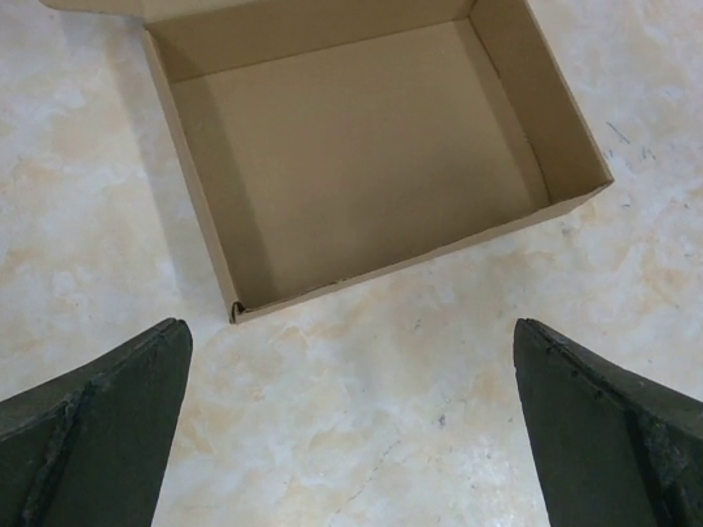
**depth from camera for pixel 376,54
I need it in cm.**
About 43.1 cm from the camera.

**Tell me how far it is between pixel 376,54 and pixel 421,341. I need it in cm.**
Looks like 22.1 cm.

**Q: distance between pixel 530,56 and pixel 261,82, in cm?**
Around 19.4 cm.

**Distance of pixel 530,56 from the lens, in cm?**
About 40.1 cm.

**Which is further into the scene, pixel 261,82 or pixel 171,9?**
Pixel 261,82 is further.

